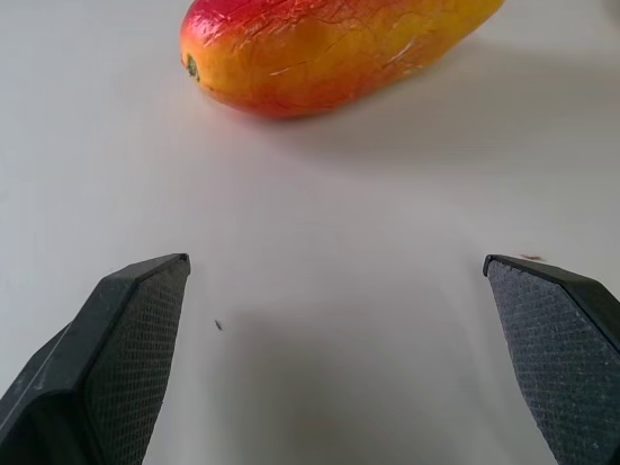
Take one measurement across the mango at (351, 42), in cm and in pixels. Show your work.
True span ≈ 9.9 cm
Edge pixels: (180, 42), (458, 42)
Span in pixels = 458 - 180 = 278 px
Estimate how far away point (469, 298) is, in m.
0.11
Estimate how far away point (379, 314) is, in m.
0.11
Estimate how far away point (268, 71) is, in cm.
14.1
